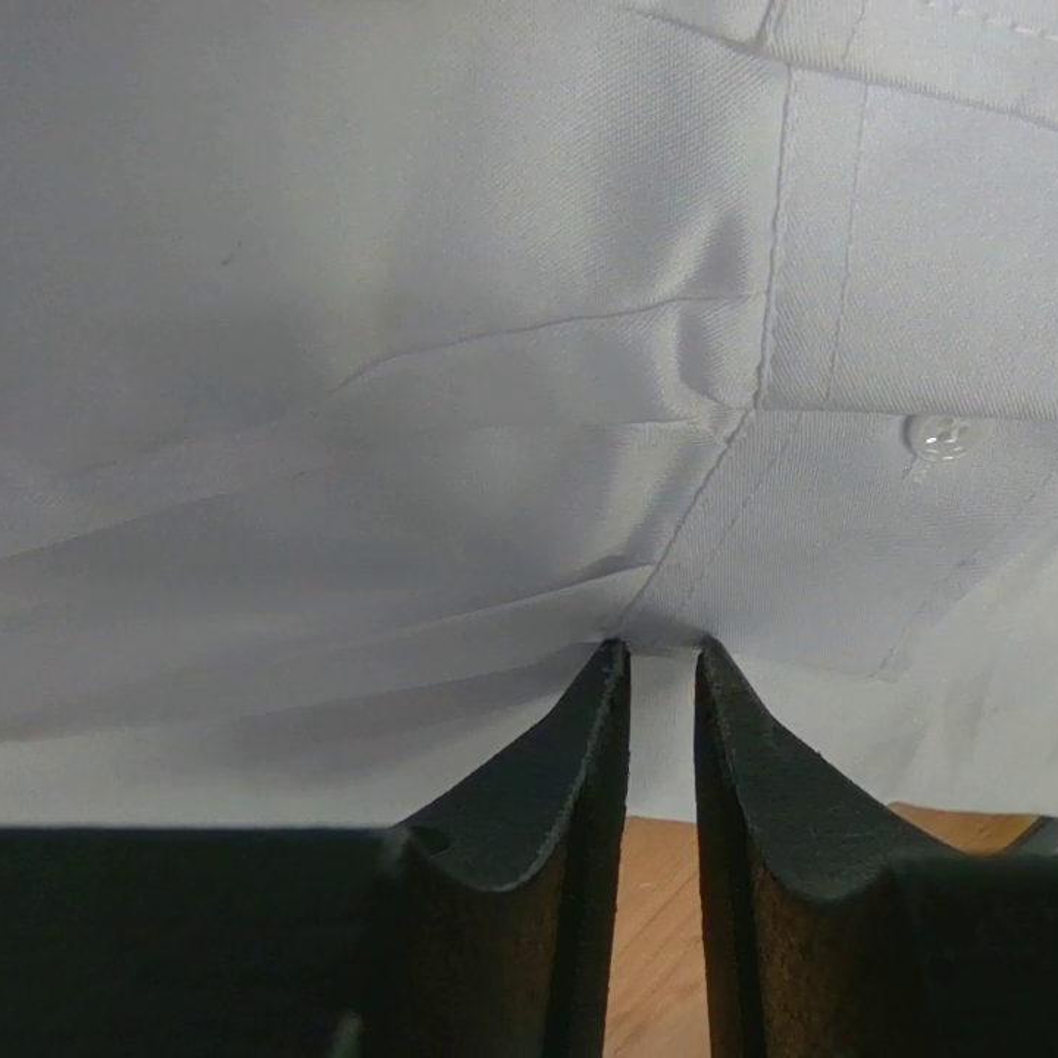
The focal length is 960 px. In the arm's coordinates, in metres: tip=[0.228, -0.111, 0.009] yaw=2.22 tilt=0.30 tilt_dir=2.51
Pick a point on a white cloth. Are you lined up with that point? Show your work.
White cloth: pixel (337, 350)
Spot straight below the gripper: (660, 653)
Error right in the picture ≈ -0.035 m
Error up in the picture ≈ 0.062 m
Picture right, in the arm's axes = (cos(yaw), sin(yaw)) = (cos(2.22), sin(2.22)) = (-0.605, 0.797)
Picture up, in the arm's axes = (-sin(yaw), cos(yaw)) = (-0.797, -0.605)
Move = error right · picture right + error up · picture up = -0.035 · (-0.605, 0.797) + 0.062 · (-0.797, -0.605) = (-0.028, -0.065) m
Goal = tip + move = (0.228, -0.111) + (-0.028, -0.065) = (0.200, -0.176) m
Distance to move = √((-0.028)² + (-0.065)²) = 0.071 m
Lined up (within 0.02 m)? 0.071 ≥ 0.02, so no
